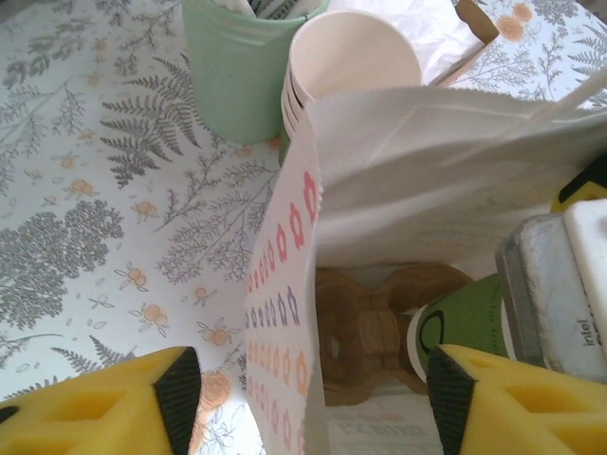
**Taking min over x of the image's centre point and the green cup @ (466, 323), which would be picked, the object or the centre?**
the centre

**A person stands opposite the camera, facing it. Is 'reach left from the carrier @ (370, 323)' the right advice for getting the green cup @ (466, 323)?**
yes

